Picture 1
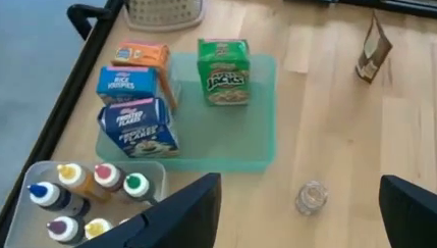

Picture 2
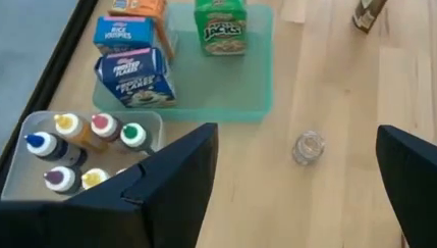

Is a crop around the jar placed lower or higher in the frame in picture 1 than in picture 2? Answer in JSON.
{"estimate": "lower"}
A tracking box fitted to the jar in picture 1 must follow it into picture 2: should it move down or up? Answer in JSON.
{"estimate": "up"}
